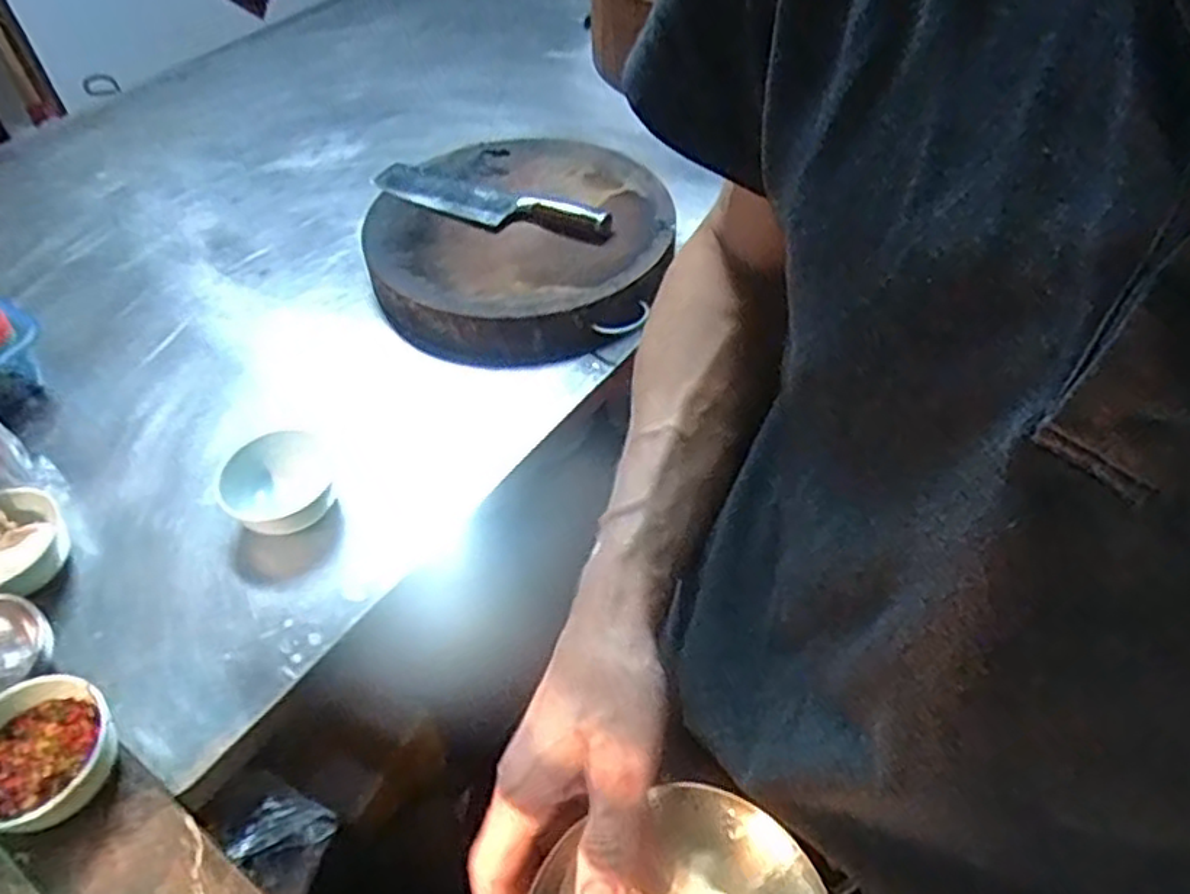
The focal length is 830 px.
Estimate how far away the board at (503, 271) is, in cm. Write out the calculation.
Edge pixels: (363, 251), (674, 251)
True size: about 36.3 cm
Size in pixels = 674 - 363 = 311 px
Distance = focal length * true size / size in pixels = 830 * 36.3 / 311 = 96.9 cm
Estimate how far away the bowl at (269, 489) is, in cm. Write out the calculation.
Edge pixels: (216, 483), (333, 482)
True size: about 10.2 cm
Size in pixels = sqrt((333 - 216)^2 + (483 - 482)^2) = 117 px
Distance = focal length * true size / size in pixels = 830 * 10.2 / 117 = 72.4 cm
